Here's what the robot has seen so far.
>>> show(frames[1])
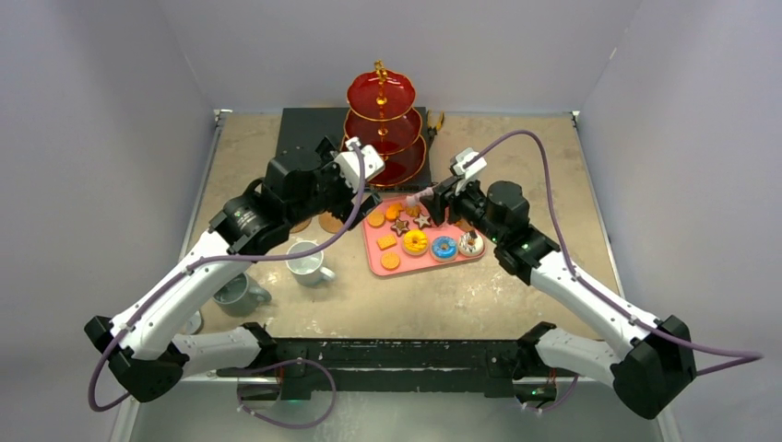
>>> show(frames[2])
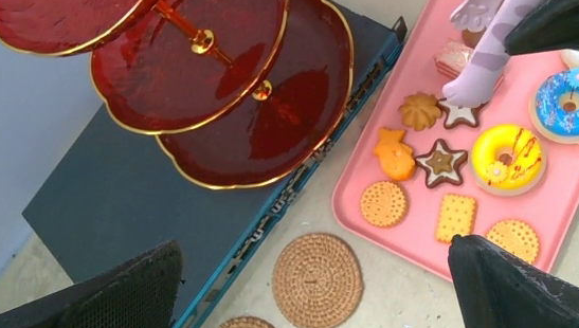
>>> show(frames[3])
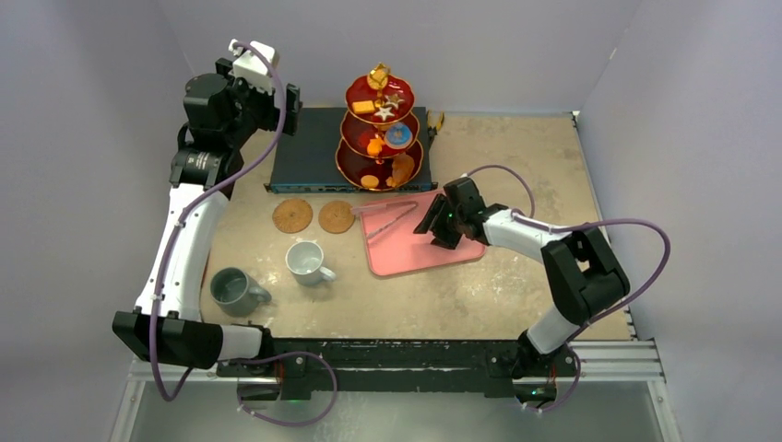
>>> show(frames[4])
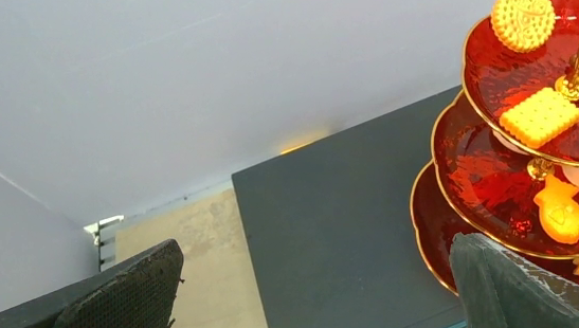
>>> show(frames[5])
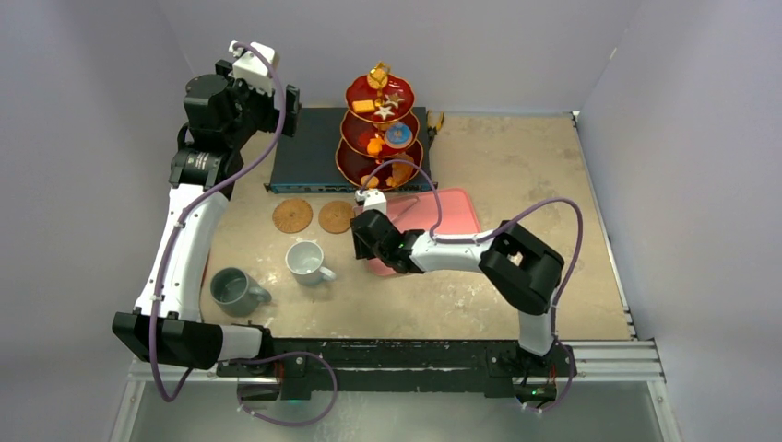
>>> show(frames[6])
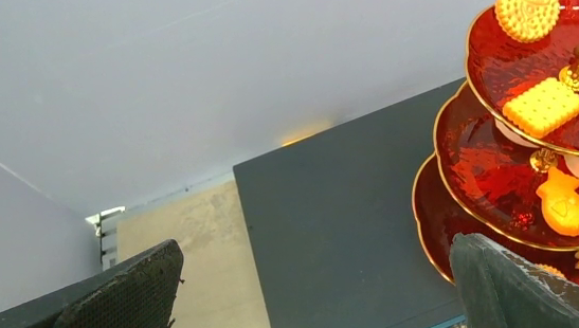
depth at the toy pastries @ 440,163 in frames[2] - 43cm
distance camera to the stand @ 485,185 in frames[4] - 38cm
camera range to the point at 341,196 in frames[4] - 56cm
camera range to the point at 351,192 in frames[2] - 48cm
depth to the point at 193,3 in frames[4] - 49cm
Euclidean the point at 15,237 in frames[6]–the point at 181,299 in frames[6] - 20cm
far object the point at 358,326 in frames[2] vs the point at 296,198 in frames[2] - The point at 296,198 in frames[2]
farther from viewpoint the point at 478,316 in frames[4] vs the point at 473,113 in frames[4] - The point at 473,113 in frames[4]
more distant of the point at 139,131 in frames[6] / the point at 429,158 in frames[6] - The point at 139,131 in frames[6]
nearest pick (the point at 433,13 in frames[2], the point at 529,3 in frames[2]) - The point at 529,3 in frames[2]
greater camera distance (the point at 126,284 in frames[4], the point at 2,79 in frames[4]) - The point at 2,79 in frames[4]
